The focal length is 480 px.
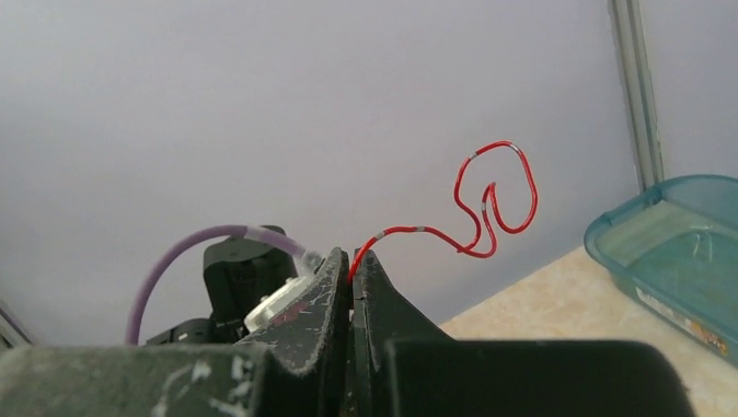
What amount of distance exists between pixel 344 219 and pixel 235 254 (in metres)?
0.38

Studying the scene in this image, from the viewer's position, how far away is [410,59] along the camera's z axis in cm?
68.3

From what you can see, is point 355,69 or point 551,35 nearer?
point 355,69

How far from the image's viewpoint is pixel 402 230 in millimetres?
759

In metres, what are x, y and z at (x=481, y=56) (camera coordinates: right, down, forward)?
(0.170, -0.232, 0.711)

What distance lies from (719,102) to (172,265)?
0.83 metres

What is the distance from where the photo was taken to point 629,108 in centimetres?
81.1

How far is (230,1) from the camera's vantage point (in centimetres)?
59.1

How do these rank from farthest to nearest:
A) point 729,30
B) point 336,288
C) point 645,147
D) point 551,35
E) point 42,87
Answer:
point 645,147 → point 551,35 → point 729,30 → point 42,87 → point 336,288

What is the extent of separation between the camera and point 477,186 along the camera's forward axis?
2.579ft

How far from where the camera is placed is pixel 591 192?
85.5 cm

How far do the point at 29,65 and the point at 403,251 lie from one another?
57.2 cm

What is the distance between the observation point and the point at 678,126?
0.77 m

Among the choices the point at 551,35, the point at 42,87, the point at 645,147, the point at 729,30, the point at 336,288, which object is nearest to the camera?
the point at 336,288

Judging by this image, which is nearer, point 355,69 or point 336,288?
point 336,288

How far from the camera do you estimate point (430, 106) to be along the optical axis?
2.350ft

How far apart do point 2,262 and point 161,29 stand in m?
0.37

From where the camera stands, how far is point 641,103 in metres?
0.80

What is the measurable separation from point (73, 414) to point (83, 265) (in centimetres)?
72.4

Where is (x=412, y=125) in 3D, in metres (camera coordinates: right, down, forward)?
(0.066, -0.127, 0.718)

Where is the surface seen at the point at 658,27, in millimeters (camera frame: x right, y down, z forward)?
(445, -278, 712)

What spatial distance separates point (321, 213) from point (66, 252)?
1.154 ft

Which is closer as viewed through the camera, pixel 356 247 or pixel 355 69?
pixel 355 69
